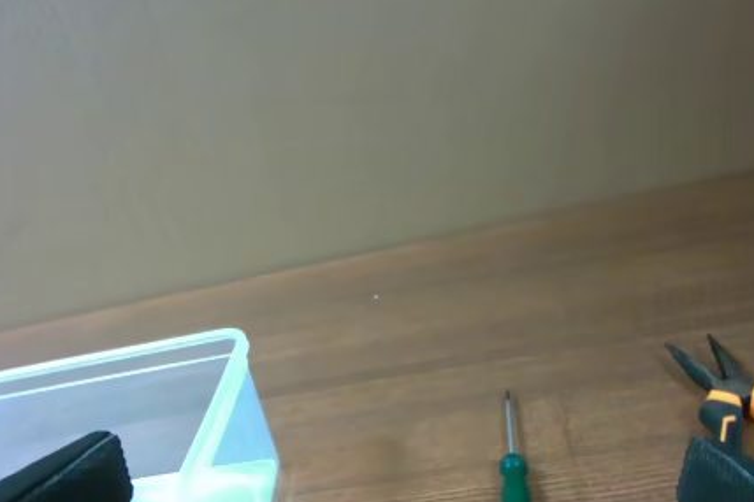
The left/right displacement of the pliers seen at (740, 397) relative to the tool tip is 18.1 centimetres to the right.
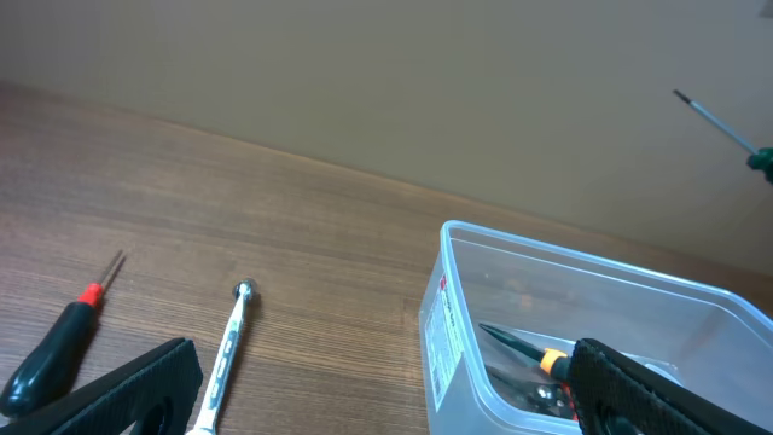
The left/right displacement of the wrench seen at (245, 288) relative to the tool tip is 11.3 centimetres to the left.
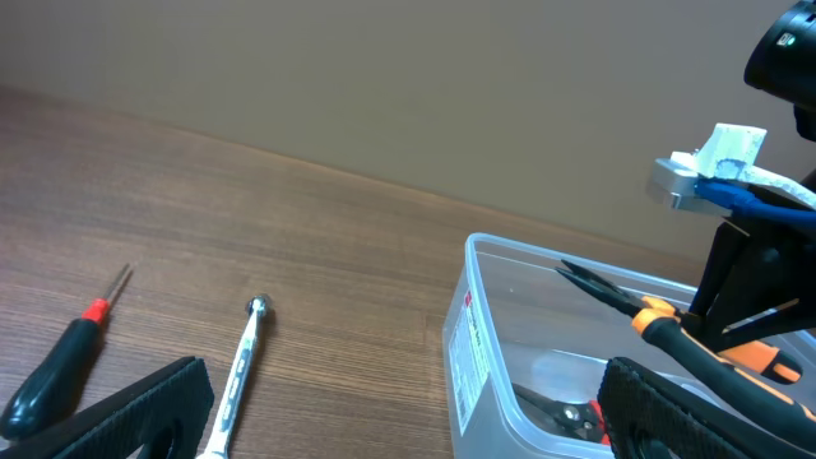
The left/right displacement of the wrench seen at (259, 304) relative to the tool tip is 11.3 centimetres to the left.
